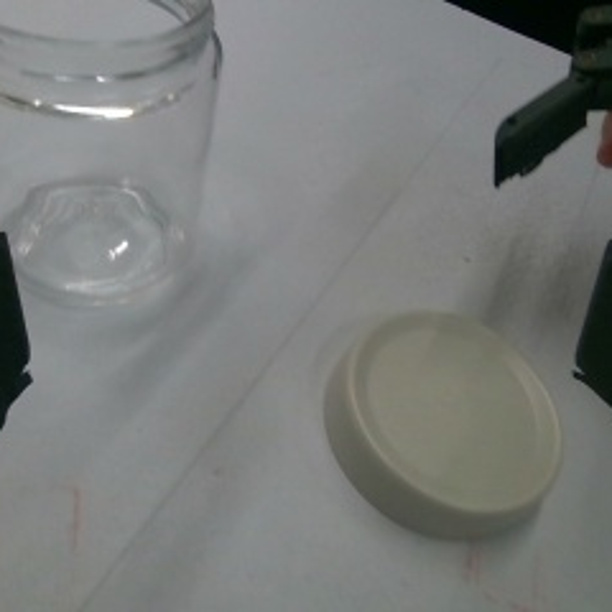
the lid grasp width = 8 centimetres
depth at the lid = 19 centimetres
